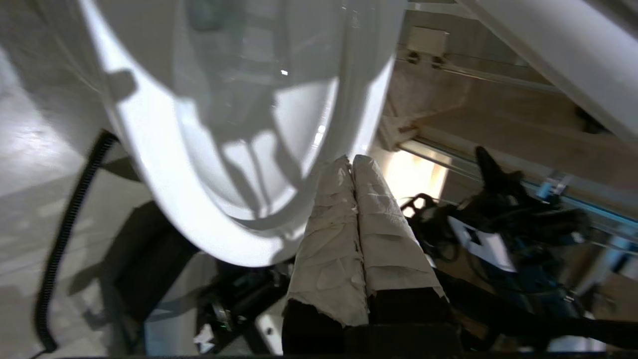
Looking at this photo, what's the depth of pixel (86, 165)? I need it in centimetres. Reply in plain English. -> Measured from the camera, pixel (86, 165) is 59.2 cm away.
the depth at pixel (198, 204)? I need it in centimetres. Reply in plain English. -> Pixel (198, 204) has a depth from the camera of 32.4 cm.
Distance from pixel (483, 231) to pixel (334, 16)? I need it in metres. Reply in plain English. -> The distance from pixel (334, 16) to pixel (483, 231) is 0.453 m.
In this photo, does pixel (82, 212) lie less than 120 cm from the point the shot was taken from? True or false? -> True.
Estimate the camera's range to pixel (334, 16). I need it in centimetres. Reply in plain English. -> The distance from the camera to pixel (334, 16) is 43.8 cm.
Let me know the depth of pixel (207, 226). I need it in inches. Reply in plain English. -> The distance from the camera to pixel (207, 226) is 13.4 in.
